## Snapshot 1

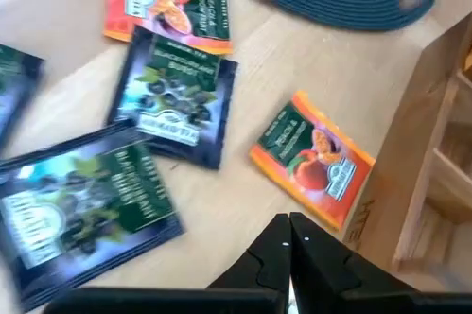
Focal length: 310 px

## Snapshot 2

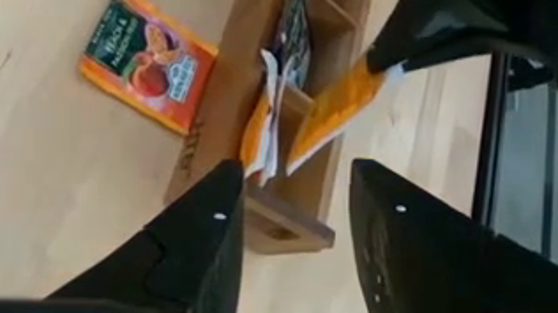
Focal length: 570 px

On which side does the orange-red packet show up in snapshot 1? right
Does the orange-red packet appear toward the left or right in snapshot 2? left
